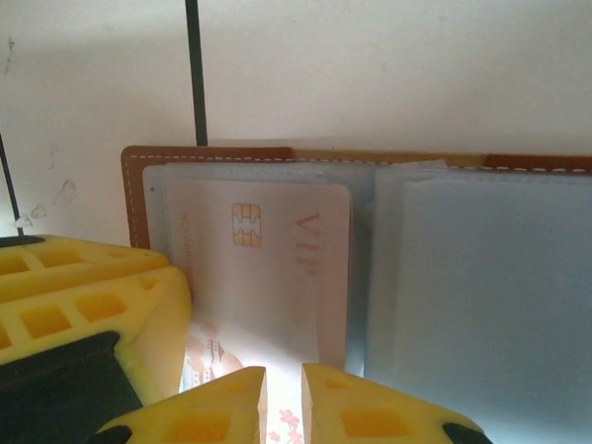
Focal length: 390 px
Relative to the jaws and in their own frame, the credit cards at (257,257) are 0.7 cm left, 2.4 cm up and 2.0 cm forward.
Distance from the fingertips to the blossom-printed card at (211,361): 3.4 cm.
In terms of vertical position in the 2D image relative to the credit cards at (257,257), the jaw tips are further down.
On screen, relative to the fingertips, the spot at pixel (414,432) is lower.
